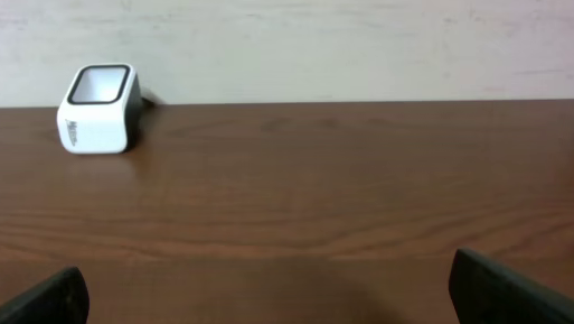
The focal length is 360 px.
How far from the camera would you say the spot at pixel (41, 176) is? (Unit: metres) 0.415 m
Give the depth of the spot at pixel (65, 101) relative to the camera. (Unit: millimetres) 437 mm
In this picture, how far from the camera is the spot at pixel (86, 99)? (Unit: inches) 17.7 in
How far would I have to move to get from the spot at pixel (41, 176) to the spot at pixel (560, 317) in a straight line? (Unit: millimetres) 490 mm
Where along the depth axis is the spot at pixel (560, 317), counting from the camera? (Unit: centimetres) 6.6 cm
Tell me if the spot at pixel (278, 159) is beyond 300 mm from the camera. Yes
